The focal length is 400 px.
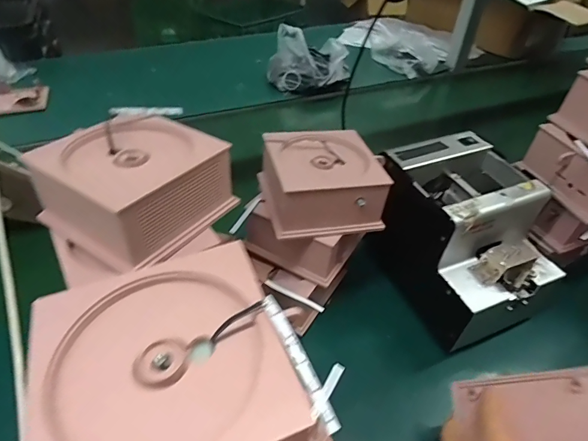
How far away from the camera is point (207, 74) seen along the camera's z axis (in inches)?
38.36

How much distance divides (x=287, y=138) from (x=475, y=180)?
0.235 m

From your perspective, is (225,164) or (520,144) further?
(520,144)

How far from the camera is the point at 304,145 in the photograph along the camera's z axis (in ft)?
1.333

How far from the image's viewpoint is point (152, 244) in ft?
0.895

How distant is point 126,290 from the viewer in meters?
0.200

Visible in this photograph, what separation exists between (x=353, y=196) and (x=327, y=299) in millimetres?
153

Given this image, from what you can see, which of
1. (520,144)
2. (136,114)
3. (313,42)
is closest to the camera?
(136,114)

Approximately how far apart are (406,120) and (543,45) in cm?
42.2

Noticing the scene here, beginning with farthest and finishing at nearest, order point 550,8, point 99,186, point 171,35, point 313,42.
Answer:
point 171,35
point 313,42
point 550,8
point 99,186

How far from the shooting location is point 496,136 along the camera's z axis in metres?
0.838

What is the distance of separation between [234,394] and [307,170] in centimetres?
25.2

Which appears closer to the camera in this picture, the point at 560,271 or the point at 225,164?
the point at 225,164

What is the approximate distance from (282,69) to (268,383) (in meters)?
0.812

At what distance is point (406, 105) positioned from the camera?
98.3 cm

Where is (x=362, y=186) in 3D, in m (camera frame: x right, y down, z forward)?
(0.063, -0.031, 0.360)

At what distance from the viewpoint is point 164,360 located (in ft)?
0.577

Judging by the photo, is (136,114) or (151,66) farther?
(151,66)

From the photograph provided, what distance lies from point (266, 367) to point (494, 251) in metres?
0.309

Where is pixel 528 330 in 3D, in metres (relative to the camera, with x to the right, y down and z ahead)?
(0.264, 0.124, 0.447)

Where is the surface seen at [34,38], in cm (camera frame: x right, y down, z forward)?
(-62.2, -43.6, 94.8)

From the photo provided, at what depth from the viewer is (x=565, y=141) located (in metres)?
0.413

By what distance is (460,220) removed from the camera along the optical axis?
36.2 cm
